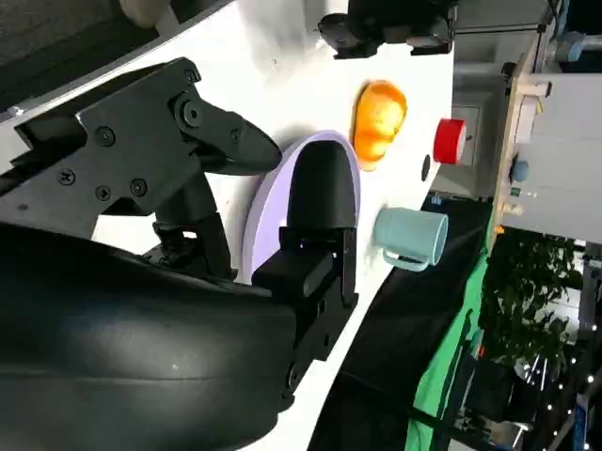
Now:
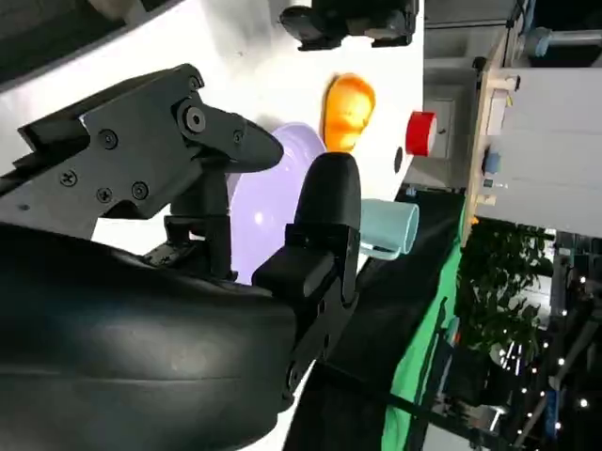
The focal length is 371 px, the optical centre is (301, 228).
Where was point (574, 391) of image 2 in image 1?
out of view
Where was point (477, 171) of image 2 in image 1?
[504, 180]
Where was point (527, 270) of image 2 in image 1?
[555, 282]
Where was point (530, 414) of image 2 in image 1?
[555, 433]
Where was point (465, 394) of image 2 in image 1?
[487, 408]
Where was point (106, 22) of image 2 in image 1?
[137, 30]
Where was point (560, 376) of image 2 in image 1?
[588, 394]
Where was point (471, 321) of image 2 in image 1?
[495, 334]
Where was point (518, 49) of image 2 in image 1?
[550, 54]
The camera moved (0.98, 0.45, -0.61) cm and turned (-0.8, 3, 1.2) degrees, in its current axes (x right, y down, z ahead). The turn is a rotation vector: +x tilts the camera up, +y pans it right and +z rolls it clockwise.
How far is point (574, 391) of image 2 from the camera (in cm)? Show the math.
In image 1: out of view, so can't triangulate
Estimated depth ≈ 414.2 cm
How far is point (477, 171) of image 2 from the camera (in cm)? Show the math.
In image 1: (504, 180)
Lens distortion: small
Corrected for the turn = (504, 180) rotated by (0.8, -3, -1.2) degrees = (479, 172)
Shift in x = 479 − 477 = 2 px, too small to triangulate
Estimated depth ≈ 196.9 cm
